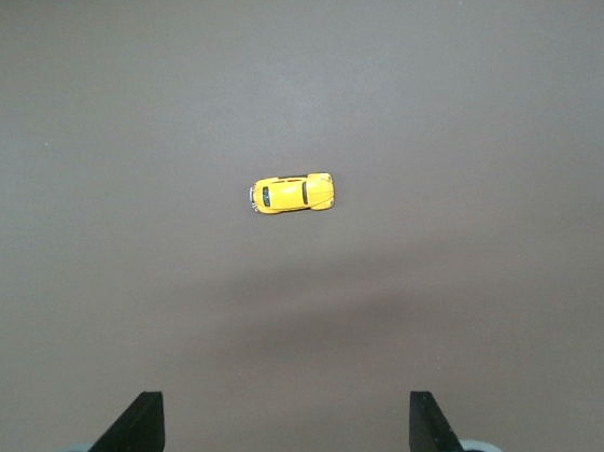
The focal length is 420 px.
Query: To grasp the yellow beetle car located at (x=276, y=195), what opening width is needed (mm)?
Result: 45 millimeters
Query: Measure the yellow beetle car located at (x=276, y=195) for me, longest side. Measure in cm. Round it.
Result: 11 centimeters
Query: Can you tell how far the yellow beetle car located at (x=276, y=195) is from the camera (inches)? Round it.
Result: 21 inches
